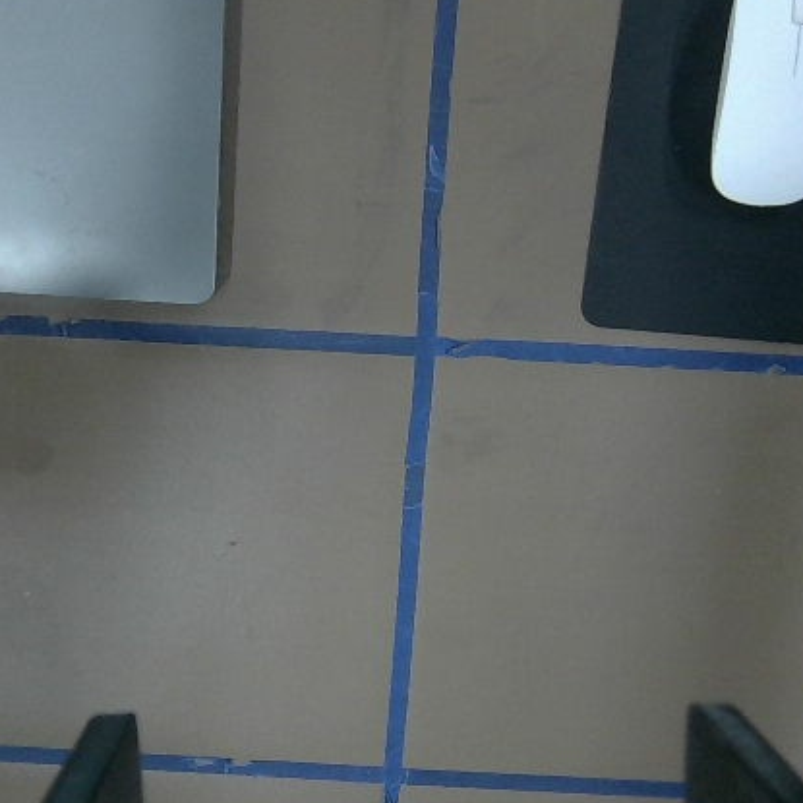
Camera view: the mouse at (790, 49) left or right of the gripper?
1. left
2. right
2
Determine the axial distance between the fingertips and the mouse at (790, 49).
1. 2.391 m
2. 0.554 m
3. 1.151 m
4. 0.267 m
4
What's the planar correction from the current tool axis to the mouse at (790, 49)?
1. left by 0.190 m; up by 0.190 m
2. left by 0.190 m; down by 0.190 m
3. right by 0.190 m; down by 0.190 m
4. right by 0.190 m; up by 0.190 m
4
